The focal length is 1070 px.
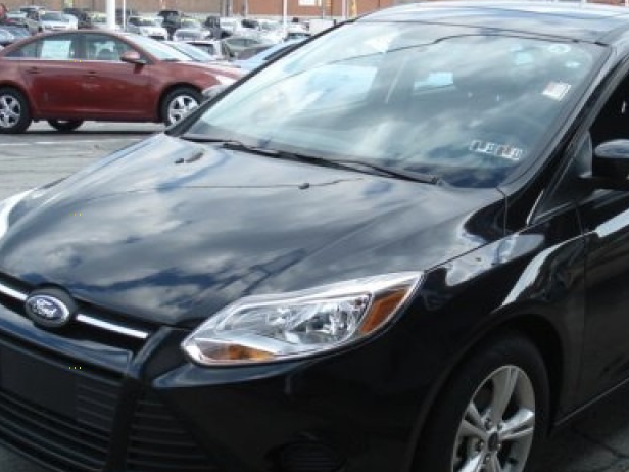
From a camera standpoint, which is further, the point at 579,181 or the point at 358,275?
the point at 579,181

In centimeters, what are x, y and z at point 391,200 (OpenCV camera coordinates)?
(24, -11, 338)

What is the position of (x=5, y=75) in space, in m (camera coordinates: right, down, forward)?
(-4.37, -2.28, 15.53)

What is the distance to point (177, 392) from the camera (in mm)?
2845

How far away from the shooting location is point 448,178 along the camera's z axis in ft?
11.6

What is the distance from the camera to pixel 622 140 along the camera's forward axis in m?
3.70

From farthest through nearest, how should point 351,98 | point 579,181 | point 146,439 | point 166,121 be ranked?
point 166,121 → point 351,98 → point 579,181 → point 146,439

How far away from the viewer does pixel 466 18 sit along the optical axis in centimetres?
450

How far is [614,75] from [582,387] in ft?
3.81

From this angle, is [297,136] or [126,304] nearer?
[126,304]

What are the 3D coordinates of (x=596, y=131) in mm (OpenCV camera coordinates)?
(1012, -376, 3776)

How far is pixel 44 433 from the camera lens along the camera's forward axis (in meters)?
3.17

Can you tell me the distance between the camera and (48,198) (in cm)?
379

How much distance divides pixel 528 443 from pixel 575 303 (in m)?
0.48

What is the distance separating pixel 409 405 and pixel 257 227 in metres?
0.74

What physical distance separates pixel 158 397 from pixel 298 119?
1.66 meters

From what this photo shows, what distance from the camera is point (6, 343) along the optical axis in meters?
3.20

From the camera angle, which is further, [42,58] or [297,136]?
[42,58]

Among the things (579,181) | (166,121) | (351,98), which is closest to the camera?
(579,181)

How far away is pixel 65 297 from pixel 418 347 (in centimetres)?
102

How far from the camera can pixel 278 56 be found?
500 centimetres

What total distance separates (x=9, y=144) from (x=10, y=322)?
11.2 metres

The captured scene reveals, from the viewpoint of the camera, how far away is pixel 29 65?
15.6 m
